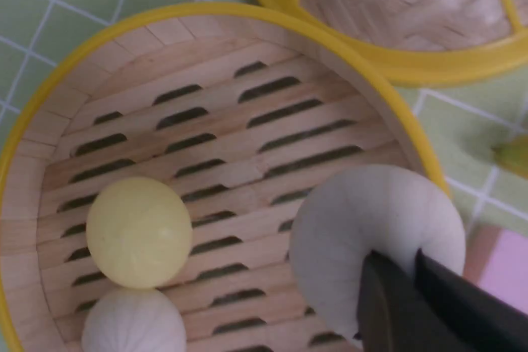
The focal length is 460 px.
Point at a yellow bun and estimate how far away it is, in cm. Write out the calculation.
Position in the image: (138, 224)
Edges: (139, 177), (139, 288)
Size in the image = 288 − 177 = 111 px
Real size ≈ 5.5 cm
Depth = focal length × real size ÷ size in the image = 460 × 5.5 ÷ 111 = 22.8 cm
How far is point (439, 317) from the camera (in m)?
0.087
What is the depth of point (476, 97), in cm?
24.8
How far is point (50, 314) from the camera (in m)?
0.263
